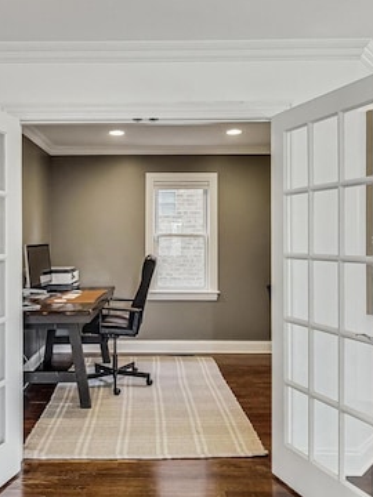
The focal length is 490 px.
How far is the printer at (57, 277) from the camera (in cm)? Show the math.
Opposite edges: (39, 279), (79, 278)
Real size ≈ 37.9 cm
Size in the image = sqrt((79 - 39)^2 + (279 - 278)^2) = 40 px
Distance from the camera = focal length * real size / size in the image = 490 * 37.9 / 40 = 464.3 cm
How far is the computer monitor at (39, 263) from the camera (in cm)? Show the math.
Opposite edges: (36, 244), (39, 287)
Real size ≈ 38.6 cm
Size in the image = sqrt((39 - 36)^2 + (287 - 244)^2) = 43 px
Distance from the camera = focal length * real size / size in the image = 490 * 38.6 / 43 = 439.9 cm
